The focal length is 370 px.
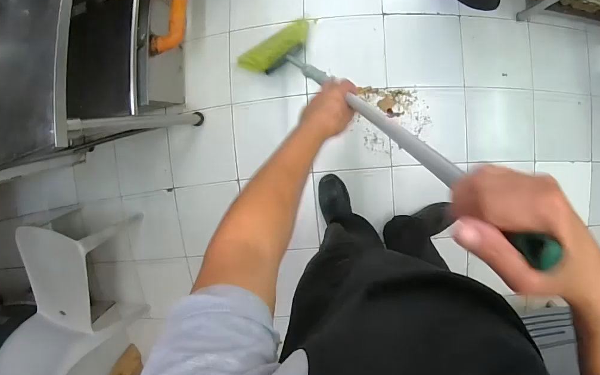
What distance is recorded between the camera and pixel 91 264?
66.66 inches

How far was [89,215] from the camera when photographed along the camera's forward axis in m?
1.695

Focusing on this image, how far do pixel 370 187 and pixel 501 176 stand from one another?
114.6 cm

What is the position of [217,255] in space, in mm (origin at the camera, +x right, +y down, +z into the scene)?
(-92, 70, 390)

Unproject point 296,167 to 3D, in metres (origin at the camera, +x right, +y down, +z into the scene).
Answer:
(-0.005, -0.027, 0.487)

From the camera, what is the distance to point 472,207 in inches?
9.52

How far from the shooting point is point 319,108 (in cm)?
60.0

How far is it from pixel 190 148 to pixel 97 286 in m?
0.935

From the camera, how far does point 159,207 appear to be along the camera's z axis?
1553 millimetres

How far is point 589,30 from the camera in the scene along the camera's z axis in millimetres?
1161

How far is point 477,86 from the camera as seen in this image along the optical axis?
1300mm

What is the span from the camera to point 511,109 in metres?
1.286

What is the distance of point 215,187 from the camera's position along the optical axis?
1463 mm

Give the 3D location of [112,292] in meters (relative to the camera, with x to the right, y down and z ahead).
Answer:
(-1.006, 0.486, 1.681)
